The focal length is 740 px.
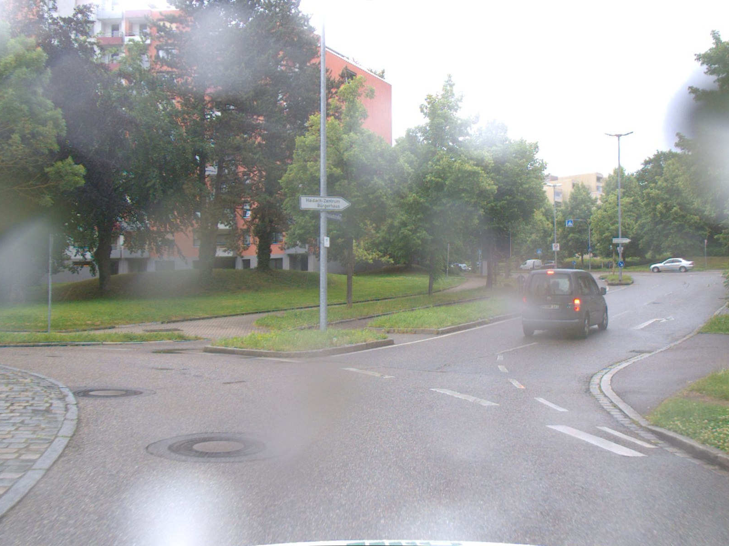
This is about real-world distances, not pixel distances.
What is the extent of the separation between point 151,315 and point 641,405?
22935 mm

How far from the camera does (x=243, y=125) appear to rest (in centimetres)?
4071

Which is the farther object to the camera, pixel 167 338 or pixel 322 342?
pixel 167 338

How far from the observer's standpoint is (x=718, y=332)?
20813mm

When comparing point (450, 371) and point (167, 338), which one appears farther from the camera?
point (167, 338)

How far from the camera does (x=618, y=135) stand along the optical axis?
53.0 metres

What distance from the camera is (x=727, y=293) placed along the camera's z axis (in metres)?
24.8

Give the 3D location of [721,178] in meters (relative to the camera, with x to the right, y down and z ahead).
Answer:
(10.40, -2.64, 21.35)

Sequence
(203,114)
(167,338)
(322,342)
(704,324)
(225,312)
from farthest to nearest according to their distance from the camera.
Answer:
(203,114), (225,312), (167,338), (704,324), (322,342)

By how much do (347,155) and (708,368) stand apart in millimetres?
18691

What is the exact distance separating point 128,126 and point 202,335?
50.3ft

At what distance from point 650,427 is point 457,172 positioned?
3029 cm

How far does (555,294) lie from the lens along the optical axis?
19669 mm

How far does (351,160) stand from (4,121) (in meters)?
13.0

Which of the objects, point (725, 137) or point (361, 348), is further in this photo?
point (725, 137)

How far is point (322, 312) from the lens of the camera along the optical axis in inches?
1212

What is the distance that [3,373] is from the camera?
35.2ft

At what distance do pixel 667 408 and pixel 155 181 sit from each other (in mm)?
34213

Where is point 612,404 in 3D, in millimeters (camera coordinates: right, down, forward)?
(3276, 1652, 9714)

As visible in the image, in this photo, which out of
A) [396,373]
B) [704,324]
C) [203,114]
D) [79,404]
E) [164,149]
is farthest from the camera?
[203,114]

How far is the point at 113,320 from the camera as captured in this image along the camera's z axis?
2754 cm

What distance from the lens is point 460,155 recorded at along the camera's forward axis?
39.1m

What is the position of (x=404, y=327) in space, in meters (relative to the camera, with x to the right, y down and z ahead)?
(1.23, 1.60, 22.73)
